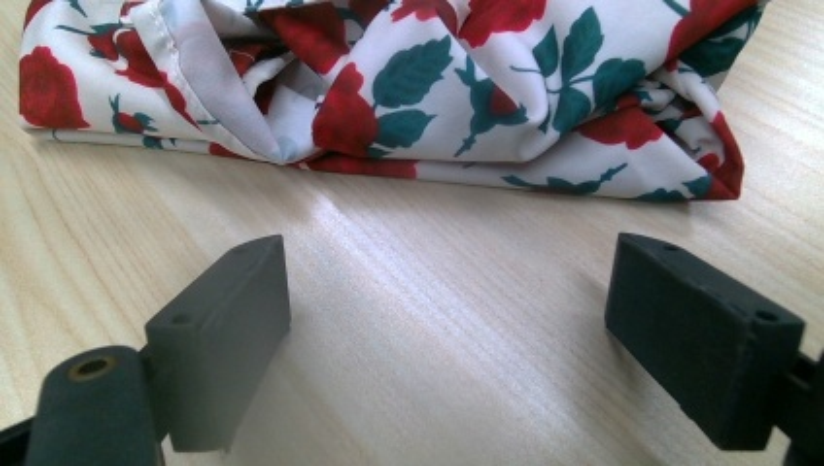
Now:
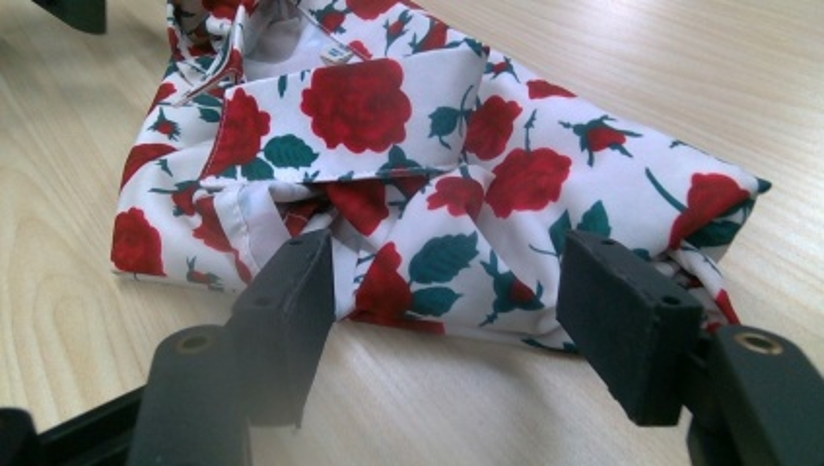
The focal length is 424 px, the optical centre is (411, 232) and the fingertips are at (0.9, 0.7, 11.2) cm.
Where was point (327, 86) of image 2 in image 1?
out of view
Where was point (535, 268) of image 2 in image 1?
[518, 89]
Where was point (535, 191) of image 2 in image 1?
[517, 9]
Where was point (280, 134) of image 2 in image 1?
out of view
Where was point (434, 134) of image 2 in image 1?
out of view
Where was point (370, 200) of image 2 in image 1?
[326, 35]
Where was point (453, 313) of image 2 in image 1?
[426, 141]
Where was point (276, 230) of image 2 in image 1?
[212, 45]
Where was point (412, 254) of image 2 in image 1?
[375, 72]
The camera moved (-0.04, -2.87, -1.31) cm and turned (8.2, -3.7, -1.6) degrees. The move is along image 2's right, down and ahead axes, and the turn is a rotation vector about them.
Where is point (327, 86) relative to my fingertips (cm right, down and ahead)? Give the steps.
Same point in image 1: out of view, so can't triangulate
Depth by eye ≈ 13.1 cm
Right of the camera = (x - centre x) * depth / focal length = (327 - 411) * 13.1 / 424 = -2.6 cm
Down from the camera = (y - centre y) * depth / focal length = (86 - 232) * 13.1 / 424 = -4.5 cm
From the fingertips = (right, down, depth) - fingertips = (-2.6, -4.5, 13.1) - (0.9, 0.7, 11.2) = (-3.5, -5.2, 1.9) cm
Between the fingers? no
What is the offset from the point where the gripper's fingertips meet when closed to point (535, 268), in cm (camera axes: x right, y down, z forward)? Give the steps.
Same point in image 1: (518, 89)
Lens distortion: small
With the camera's turn undone = (518, 89) rotated by (-8.2, 3.7, 1.6) degrees = (546, 155)
Parallax in y = 155 - 268 = -113 px
Pixels from centre = 155 - 232 = -77 px
Depth = (focal length * move down - pixels from centre * move ahead) / parallax = (424 * (-2.87) - (-77) * (-1.31)) / (-113) = (-1216.88 - 100.87) / (-113) = -1317.75 / (-113) = 11.7 cm
Right of the camera = (x - centre x) * depth / focal length = (535 - 411) * 11.7 / 424 = 3.4 cm
Down from the camera = (y - centre y) * depth / focal length = (268 - 232) * 11.7 / 424 = 1.0 cm
From the fingertips = (right, down, depth) - fingertips = (3.4, 1.0, 11.7) - (0.9, 0.7, 11.2) = (2.5, 0.3, 0.5) cm
Between the fingers? maybe
